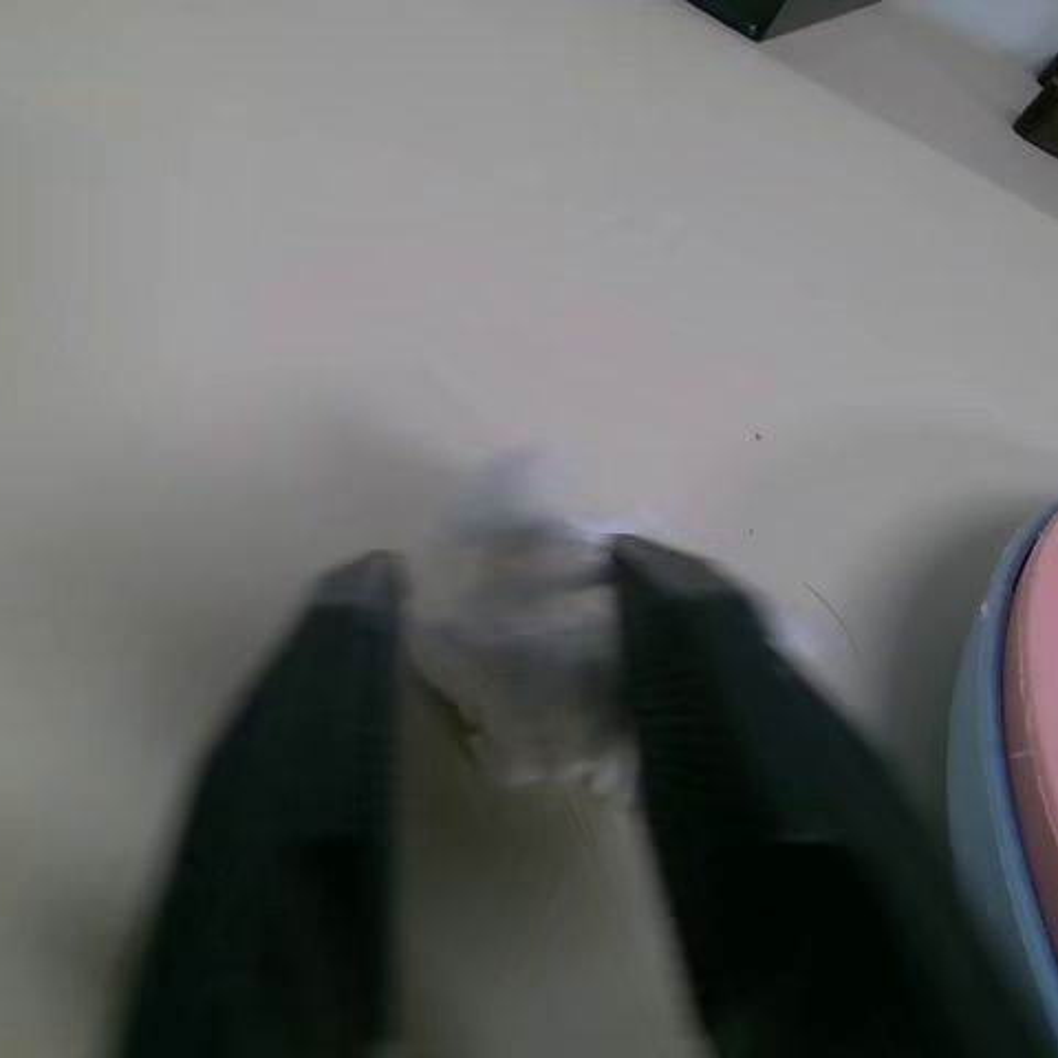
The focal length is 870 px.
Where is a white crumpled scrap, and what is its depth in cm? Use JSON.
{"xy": [530, 642], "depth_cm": 9.8}
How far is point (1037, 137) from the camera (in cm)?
38.5
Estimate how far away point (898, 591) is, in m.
0.155
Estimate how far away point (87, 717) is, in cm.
9.9
